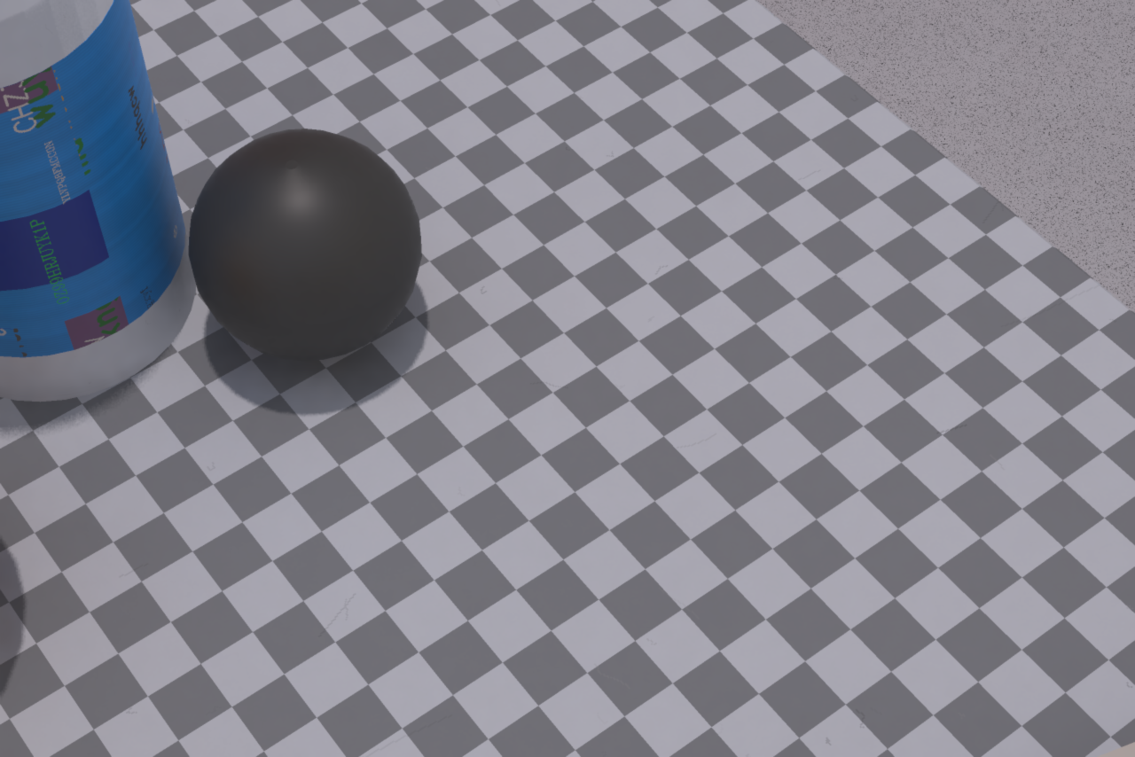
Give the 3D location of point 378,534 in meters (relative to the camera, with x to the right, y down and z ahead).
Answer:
(-0.037, 0.031, 0.385)

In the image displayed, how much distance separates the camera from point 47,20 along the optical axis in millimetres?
335

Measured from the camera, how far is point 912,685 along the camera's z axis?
1.191ft

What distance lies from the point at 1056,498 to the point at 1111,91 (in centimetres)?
126.3

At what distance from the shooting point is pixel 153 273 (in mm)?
397

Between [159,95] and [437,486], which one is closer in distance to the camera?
[437,486]

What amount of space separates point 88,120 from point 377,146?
4.07 inches

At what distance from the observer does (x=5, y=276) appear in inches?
14.72

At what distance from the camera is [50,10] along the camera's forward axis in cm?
33.4

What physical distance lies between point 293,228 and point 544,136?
0.305ft

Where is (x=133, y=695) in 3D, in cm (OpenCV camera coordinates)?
(-8.1, 5.9, 36.3)

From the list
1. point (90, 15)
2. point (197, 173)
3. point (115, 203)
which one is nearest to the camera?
point (90, 15)

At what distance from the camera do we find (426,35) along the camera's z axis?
47.3cm

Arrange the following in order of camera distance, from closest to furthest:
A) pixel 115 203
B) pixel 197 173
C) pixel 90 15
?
pixel 90 15, pixel 115 203, pixel 197 173

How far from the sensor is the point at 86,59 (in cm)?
34.8

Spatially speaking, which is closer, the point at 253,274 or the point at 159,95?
the point at 253,274

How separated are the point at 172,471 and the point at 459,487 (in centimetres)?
5.9

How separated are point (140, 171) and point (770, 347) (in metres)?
0.135

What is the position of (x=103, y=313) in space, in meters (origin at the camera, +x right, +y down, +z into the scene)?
(-0.093, -0.013, 0.391)

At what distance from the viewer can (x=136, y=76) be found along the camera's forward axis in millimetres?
369

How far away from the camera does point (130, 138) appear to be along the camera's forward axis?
0.371 metres

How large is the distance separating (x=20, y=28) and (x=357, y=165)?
7.7 centimetres
